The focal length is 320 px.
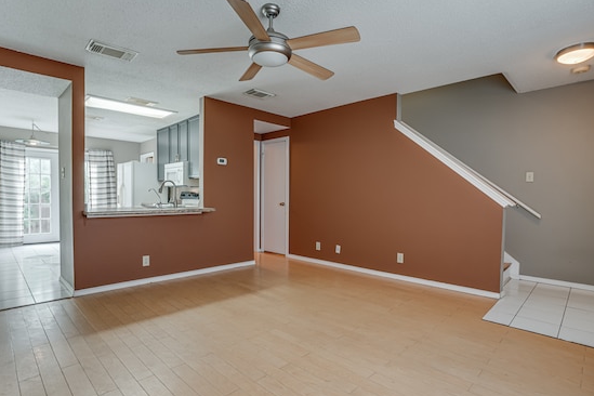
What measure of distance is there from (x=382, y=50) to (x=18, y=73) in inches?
136

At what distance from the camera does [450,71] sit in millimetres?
3449

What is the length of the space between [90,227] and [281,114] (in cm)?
326

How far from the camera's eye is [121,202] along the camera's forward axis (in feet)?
23.8

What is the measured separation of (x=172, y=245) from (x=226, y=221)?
32.9 inches

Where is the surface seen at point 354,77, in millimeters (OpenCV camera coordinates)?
(657, -1386, 3607)

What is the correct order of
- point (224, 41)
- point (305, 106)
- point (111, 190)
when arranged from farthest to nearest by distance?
point (111, 190) > point (305, 106) > point (224, 41)

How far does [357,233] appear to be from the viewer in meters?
4.69

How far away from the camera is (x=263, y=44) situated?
83.8 inches

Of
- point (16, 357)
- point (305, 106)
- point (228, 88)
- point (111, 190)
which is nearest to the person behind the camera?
point (16, 357)

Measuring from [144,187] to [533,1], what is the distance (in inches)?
259

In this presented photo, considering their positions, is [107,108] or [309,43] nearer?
[309,43]

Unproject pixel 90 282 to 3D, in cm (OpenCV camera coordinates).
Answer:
(-225, 92, 342)

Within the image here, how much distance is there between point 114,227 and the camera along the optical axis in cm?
358

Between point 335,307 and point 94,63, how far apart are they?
348 centimetres

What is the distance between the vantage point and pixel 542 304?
3.30 meters

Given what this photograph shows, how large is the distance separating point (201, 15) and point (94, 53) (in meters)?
1.35

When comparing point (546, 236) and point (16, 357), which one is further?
point (546, 236)

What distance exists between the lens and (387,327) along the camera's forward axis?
271 centimetres

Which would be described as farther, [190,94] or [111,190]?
[111,190]

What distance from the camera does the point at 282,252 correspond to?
18.9 ft

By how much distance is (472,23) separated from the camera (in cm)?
245

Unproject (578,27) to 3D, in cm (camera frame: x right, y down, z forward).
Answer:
(222, -135, 250)
